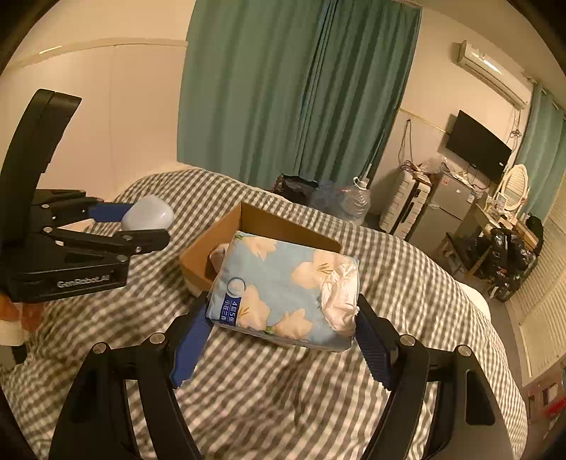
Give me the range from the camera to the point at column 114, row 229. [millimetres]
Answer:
Relative to the camera, the point at column 114, row 229 sits at a depth of 376mm.
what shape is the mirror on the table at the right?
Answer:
The mirror is oval.
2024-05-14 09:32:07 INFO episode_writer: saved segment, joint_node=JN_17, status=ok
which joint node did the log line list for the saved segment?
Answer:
The log line lists joint node JN_17.
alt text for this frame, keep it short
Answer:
Robot grippers holding a floral pack over a bed
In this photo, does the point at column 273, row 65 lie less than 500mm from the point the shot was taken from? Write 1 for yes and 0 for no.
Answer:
0
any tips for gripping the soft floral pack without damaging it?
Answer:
Squeeze it gently from both sides, since the soft wrapping can crumple or tear.
